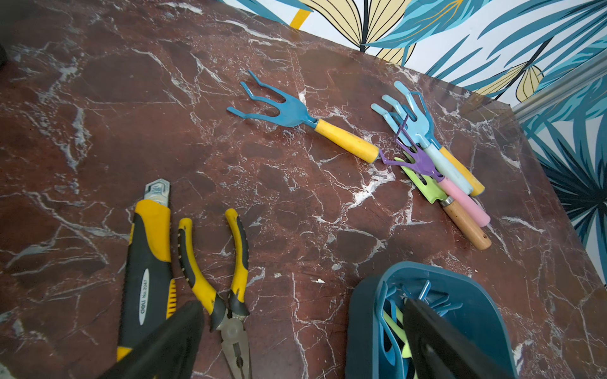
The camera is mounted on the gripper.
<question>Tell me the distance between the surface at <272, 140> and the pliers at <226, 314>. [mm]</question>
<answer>roughly 194 millimetres</answer>
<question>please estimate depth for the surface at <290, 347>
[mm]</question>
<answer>roughly 207 millimetres</answer>
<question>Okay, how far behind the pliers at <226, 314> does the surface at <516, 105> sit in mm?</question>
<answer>roughly 421 millimetres</answer>
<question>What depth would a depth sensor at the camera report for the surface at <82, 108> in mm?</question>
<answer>roughly 220 millimetres</answer>
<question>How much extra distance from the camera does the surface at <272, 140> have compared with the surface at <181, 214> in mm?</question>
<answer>roughly 71 millimetres</answer>
